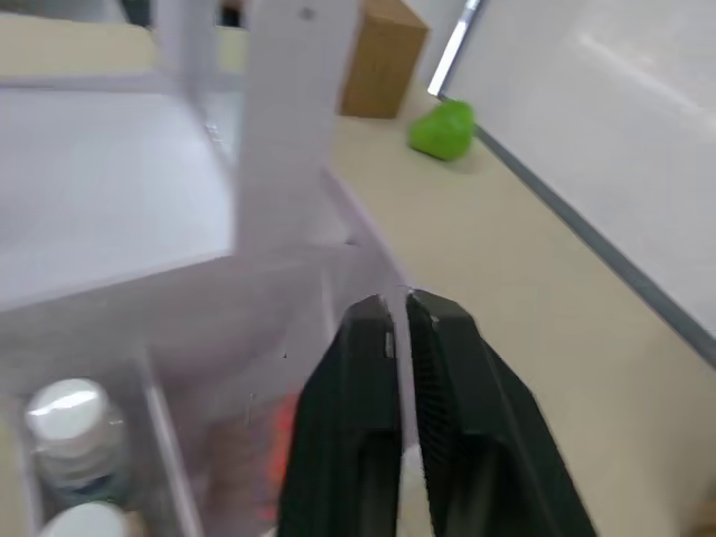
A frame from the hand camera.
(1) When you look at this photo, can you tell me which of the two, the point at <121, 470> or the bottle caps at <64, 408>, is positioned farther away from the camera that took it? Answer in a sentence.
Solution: The point at <121, 470> is the more distant one.
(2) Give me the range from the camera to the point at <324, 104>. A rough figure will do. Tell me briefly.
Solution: 157mm.
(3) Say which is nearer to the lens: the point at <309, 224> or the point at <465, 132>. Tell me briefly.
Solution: The point at <309, 224>, by the look of it.
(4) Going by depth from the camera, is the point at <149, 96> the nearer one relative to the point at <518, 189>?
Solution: Yep.
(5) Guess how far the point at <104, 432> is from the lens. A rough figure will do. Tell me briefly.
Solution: About 166mm from the camera.
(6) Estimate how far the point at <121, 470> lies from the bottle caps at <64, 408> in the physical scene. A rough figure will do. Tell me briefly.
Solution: Estimated: 44mm.
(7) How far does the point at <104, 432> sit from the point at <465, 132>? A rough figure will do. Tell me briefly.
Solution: About 564mm apart.
